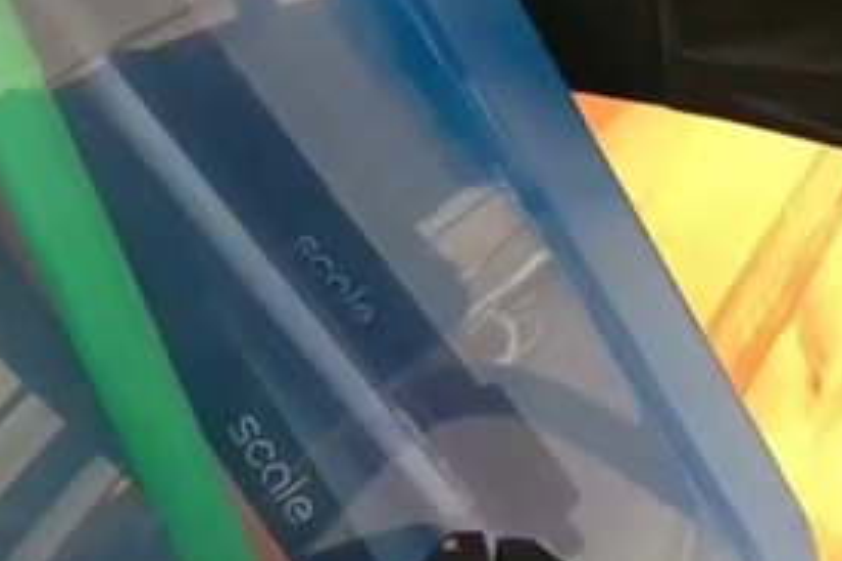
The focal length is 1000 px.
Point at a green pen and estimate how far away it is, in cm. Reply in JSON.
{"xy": [99, 305], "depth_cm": 13.0}
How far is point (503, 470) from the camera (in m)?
0.166
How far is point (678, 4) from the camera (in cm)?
12.1
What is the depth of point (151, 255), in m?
0.134
